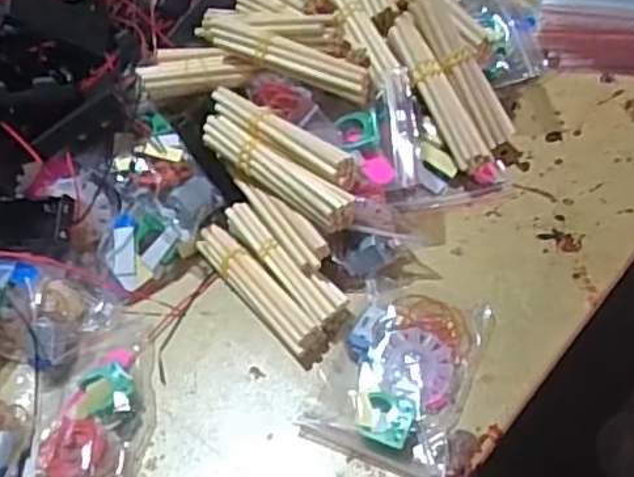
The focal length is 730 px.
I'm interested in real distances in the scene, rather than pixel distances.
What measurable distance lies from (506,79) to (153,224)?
9.49 inches

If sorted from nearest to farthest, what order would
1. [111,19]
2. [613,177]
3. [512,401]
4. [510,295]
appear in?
1. [512,401]
2. [510,295]
3. [613,177]
4. [111,19]

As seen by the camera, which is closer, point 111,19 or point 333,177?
point 333,177

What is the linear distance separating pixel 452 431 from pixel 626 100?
26.6 centimetres

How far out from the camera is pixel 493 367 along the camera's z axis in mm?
383

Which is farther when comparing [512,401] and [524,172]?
[524,172]

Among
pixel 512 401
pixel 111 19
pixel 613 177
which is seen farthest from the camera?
pixel 111 19

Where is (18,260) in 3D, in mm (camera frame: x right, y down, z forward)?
(-171, 13, 426)

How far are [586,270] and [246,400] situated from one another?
203mm

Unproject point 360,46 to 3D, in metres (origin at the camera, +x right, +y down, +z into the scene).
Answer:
(0.028, -0.120, 0.462)

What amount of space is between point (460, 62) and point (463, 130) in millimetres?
42

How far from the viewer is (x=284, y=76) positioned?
17.85 inches

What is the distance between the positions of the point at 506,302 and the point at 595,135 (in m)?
0.14

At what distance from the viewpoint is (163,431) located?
38.7 cm

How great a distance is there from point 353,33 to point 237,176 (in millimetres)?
119

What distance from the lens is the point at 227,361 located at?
16.08 inches

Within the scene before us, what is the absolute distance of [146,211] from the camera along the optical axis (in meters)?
0.44

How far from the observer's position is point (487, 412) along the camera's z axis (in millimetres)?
367

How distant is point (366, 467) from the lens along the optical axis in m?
0.36

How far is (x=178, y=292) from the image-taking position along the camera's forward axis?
1.441 feet

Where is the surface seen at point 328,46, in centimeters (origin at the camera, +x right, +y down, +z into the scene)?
(0.7, -11.4, 44.1)

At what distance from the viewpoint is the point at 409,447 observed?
0.36 meters

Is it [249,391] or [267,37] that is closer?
[249,391]
